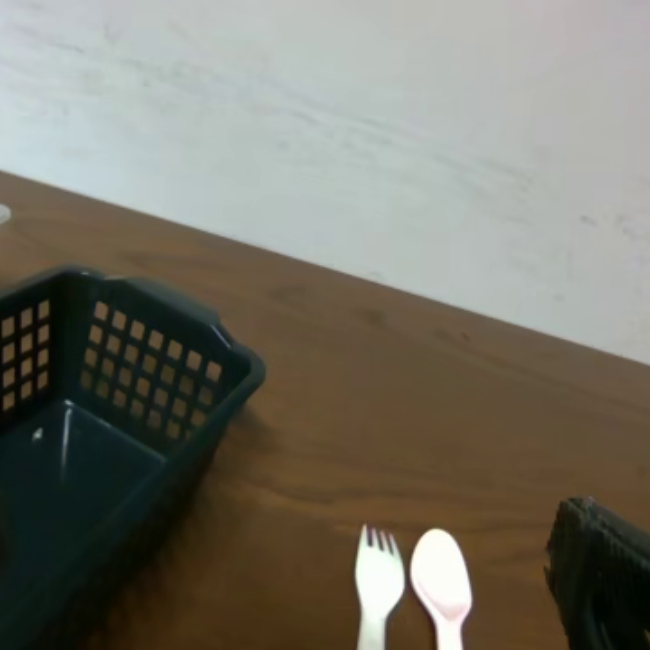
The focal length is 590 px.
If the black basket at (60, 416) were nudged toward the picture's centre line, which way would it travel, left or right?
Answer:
Right.
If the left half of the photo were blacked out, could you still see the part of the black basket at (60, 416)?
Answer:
No.
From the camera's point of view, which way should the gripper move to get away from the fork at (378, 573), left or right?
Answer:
Left.
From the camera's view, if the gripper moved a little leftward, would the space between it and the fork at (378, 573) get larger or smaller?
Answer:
Larger.
